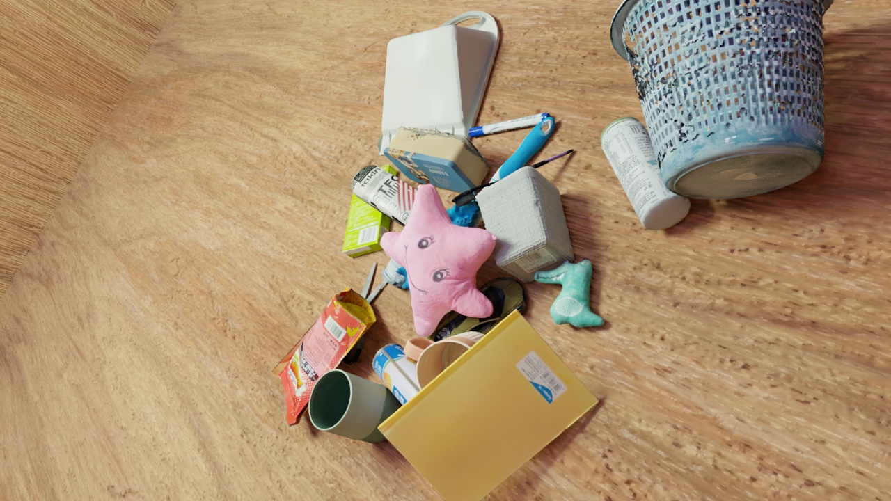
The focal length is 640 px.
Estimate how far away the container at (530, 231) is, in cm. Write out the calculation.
Edges: (502, 179), (532, 280)
Actual size parallel to the image plane ≈ 13.9 cm
Size in the image = √((532 - 502)² + (280 - 179)²) = 105 px
Distance from the camera = focal length × actual size / size in the image = 640 × 13.9 / 105 = 84.7 cm
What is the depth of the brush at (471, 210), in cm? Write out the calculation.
Edges: (390, 283), (554, 130)
Actual size parallel to the image plane ≈ 32.2 cm
Size in the image = √((554 - 390)² + (283 - 130)²) = 224 px
Distance from the camera = focal length × actual size / size in the image = 640 × 32.2 / 224 = 92.0 cm
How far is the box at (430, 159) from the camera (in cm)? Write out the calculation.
Edges: (386, 146), (488, 172)
Actual size parallel to the image plane ≈ 16.5 cm
Size in the image = √((488 - 386)² + (172 - 146)²) = 105 px
Distance from the camera = focal length × actual size / size in the image = 640 × 16.5 / 105 = 100.6 cm
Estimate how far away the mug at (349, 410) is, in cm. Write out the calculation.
Edges: (314, 385), (392, 414)
Actual size parallel to the image plane ≈ 11.6 cm
Size in the image = √((392 - 314)² + (414 - 385)²) = 83 px
Distance from the camera = focal length × actual size / size in the image = 640 × 11.6 / 83 = 89.4 cm
